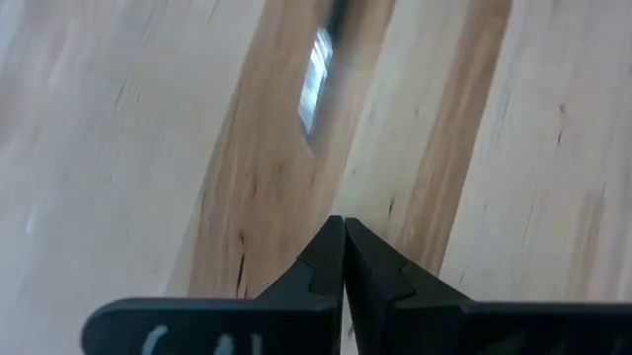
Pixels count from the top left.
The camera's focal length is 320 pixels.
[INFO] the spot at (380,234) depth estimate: 0.11 metres
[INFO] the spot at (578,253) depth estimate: 0.11 metres
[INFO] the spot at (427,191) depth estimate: 0.11 metres
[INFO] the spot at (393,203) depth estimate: 0.11 metres
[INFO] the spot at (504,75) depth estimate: 0.11 metres
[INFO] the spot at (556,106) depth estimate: 0.11 metres
